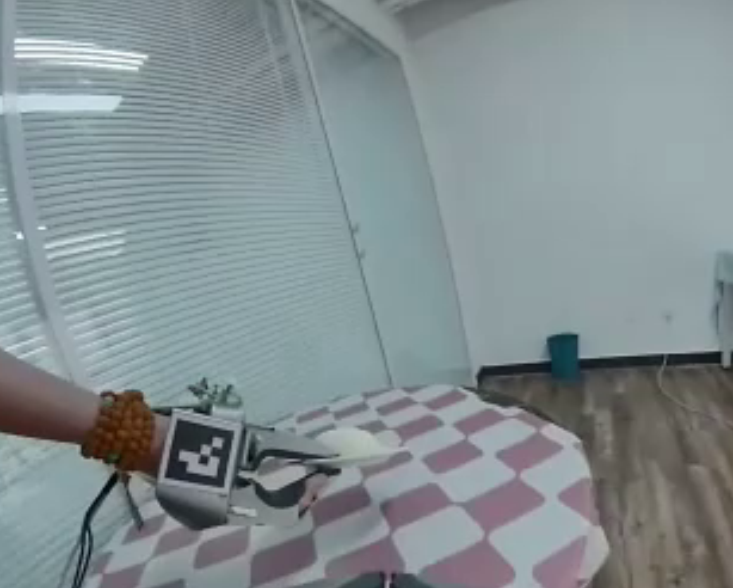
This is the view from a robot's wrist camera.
Depth estimate for the point at x=588, y=421, please. (in centimetres)
=> about 160.2 centimeters
I'd like to know the distance between the point at x=602, y=311 and the point at x=516, y=383. (in centimetres)
=> about 76.5 centimeters
Find the depth of the point at x=695, y=493. (in centimetres)
=> about 87.8 centimeters
Find the difference in distance from the camera, the point at x=602, y=311 versus the point at x=220, y=151. (in centimetres)
=> about 110.0 centimeters
Could you work out the distance between the point at x=516, y=464 and the point at x=220, y=151 (centimetres)?
=> about 109.6 centimeters
Depth reading at the point at x=516, y=383 (centimetres)?
=> about 231.3 centimeters
closer to camera: the point at x=304, y=326 or the point at x=516, y=464?
=> the point at x=516, y=464
